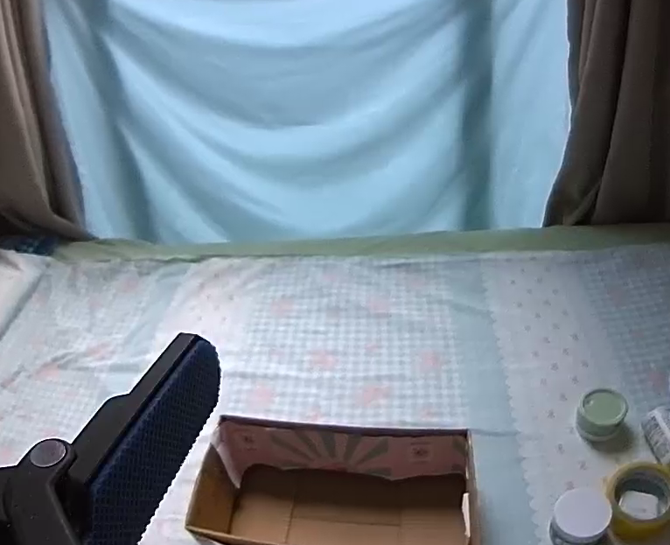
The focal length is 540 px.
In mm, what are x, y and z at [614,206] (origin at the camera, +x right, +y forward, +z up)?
(588, 1027, 131)

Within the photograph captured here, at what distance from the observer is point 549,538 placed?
0.56m

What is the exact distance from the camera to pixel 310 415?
0.78m

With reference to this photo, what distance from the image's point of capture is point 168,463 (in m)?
0.10

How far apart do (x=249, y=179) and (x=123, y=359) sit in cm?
59.4

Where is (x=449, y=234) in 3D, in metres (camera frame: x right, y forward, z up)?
(0.234, 1.092, 0.077)

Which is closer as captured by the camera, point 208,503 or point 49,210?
point 208,503

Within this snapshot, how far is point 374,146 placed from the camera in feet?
4.05

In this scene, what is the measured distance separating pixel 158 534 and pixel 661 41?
45.72 inches

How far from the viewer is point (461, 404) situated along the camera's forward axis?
0.75 meters

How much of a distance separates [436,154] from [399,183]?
4.55 inches

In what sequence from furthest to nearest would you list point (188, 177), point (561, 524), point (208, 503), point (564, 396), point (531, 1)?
point (188, 177) > point (531, 1) > point (564, 396) > point (208, 503) > point (561, 524)

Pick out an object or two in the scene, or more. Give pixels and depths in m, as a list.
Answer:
- bed (361, 300): 0.966 m
- white-lidded jar (582, 519): 0.521 m
- green-lidded jar (602, 414): 0.643 m
- yellow tape roll (645, 499): 0.547 m
- blue cloth (300, 90): 1.182 m

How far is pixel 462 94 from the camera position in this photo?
1.14 metres

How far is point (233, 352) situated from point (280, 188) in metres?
0.55

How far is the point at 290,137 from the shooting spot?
1.25 meters

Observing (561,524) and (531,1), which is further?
(531,1)

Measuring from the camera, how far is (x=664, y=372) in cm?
70.5
